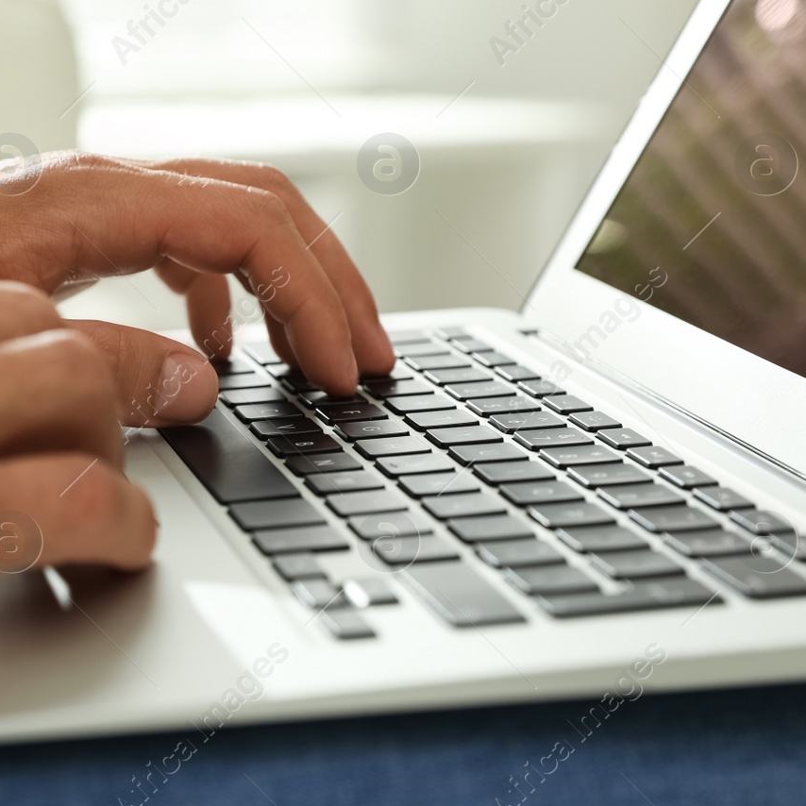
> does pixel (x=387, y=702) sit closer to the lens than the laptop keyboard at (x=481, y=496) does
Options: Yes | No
Yes
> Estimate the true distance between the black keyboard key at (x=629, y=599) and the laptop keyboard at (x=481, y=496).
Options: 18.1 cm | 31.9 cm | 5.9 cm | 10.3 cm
5.9 cm
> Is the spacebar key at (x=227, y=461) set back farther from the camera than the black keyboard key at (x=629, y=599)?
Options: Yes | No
Yes
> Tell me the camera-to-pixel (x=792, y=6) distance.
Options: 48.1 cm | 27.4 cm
48.1 cm
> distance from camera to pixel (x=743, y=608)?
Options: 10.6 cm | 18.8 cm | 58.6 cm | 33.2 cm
33.2 cm
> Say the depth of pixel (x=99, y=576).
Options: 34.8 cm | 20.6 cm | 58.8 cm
34.8 cm
